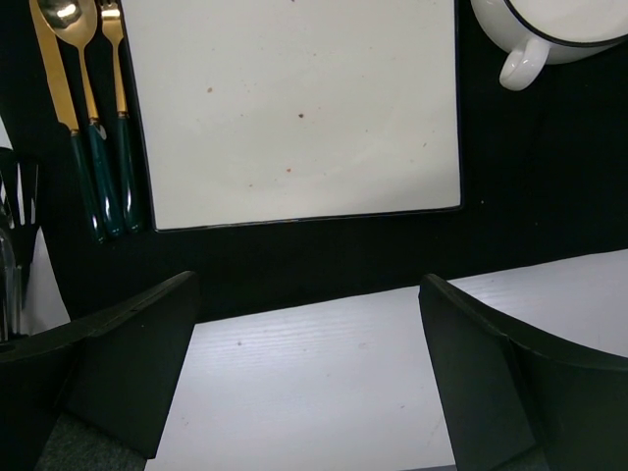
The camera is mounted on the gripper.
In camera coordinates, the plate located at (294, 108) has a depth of 25.8 centimeters.
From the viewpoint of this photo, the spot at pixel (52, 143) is 28.4 centimeters away.
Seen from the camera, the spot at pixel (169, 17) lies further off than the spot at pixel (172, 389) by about 12.3 centimeters.
